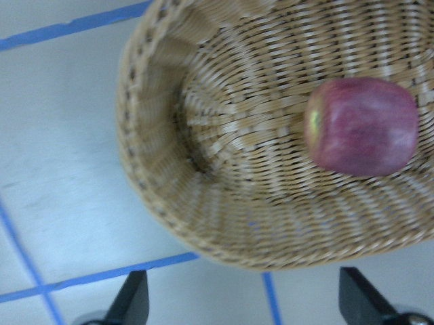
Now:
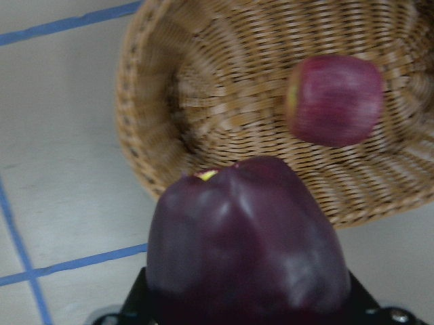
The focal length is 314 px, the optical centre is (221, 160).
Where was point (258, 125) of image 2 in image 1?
[273, 144]
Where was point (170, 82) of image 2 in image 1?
[175, 99]
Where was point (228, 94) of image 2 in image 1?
[240, 111]
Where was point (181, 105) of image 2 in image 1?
[188, 123]
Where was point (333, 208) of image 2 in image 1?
[356, 234]
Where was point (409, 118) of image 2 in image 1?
out of view
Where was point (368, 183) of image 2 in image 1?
[392, 206]
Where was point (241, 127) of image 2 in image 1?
[254, 146]
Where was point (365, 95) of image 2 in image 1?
[400, 129]
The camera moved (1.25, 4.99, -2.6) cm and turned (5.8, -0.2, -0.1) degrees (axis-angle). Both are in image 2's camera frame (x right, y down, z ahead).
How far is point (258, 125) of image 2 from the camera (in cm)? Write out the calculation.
In image 1: (273, 144)
Lens distortion: small
Without the rotation = (273, 144) rotated by (-5.8, 0.2, 0.1) degrees = (274, 176)
Shift in y = 176 - 125 = 51 px
Pixels from centre = 176 - 160 = 16 px
Depth = (focal length × move down - pixels from centre × move ahead) / shift = (314 × 4.99 - 16 × (-2.6)) / 51 = (1566.86 - (-41.6)) / 51 = 1608.46 / 51 = 31.5 cm
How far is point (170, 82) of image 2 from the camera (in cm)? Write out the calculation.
In image 1: (175, 99)
Lens distortion: small
Without the rotation = (175, 99) rotated by (-5.8, 0.2, 0.1) degrees = (177, 131)
Shift in y = 131 - 82 = 49 px
Pixels from centre = 131 - 160 = -29 px
Depth = (focal length × move down - pixels from centre × move ahead) / shift = (314 × 4.99 - (-29) × (-2.6)) / 49 = (1566.86 - 75.4) / 49 = 1491.46 / 49 = 30.4 cm
